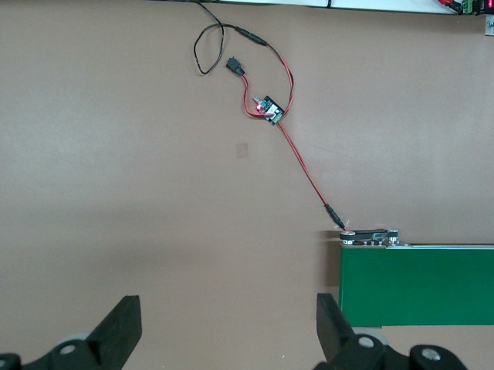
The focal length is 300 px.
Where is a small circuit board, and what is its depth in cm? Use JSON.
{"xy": [266, 105], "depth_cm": 57.9}
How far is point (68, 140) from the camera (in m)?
0.577
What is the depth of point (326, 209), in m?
0.607
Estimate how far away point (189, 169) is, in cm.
59.1
